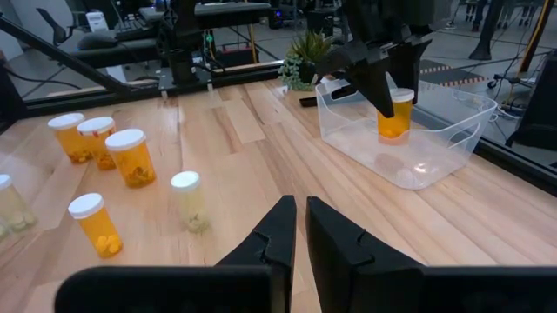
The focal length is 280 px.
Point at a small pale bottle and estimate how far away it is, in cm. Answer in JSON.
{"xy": [186, 179], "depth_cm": 27.6}
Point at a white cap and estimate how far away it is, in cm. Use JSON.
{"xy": [88, 204], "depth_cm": 25.0}
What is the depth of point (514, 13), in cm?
428.3
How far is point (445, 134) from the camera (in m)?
0.315
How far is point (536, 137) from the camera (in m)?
2.007
